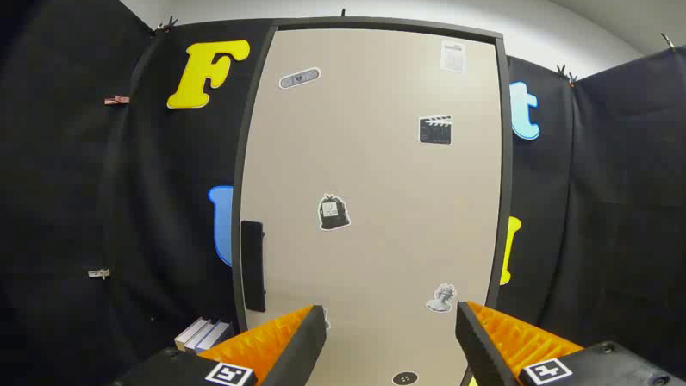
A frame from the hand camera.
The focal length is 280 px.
Say how far the spot at pixel column 356, row 364 is from the spot at pixel column 575, row 190. Report lengths in cm. No need to be exact.
Answer:
101 cm
Say how far the spot at pixel column 313, row 52 is from the spot at pixel column 558, row 114. Report lengths in cm. No need to be exact.
Answer:
103 cm
Say how far the spot at pixel column 485, row 111 is from the spot at pixel column 296, row 260. Report lengths in cm. No need to be exact.
Answer:
32 cm
Which of these is closer to the viewer: the spot at pixel column 206, row 246 or the spot at pixel column 296, row 260?
Answer:
the spot at pixel column 296, row 260
